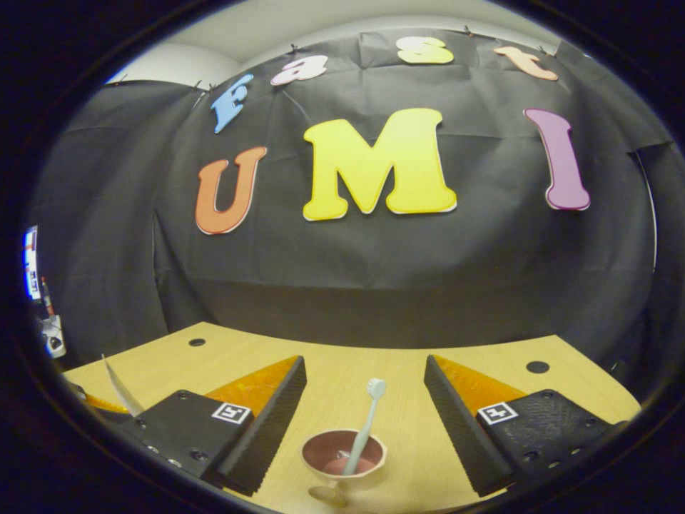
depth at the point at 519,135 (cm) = 34.0
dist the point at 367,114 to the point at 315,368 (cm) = 70.3
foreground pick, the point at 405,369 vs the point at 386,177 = point at 405,369
